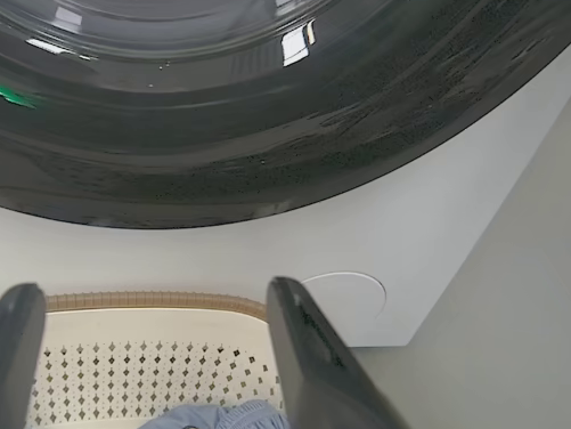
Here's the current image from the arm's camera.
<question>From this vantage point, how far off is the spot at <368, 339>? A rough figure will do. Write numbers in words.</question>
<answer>fifty-five centimetres</answer>
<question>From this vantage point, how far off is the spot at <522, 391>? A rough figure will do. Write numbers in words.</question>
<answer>fifty-eight centimetres</answer>
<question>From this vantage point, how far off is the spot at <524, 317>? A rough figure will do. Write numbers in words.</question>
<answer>sixty-six centimetres</answer>
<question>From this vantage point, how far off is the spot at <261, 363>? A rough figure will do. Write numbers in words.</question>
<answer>forty-two centimetres</answer>
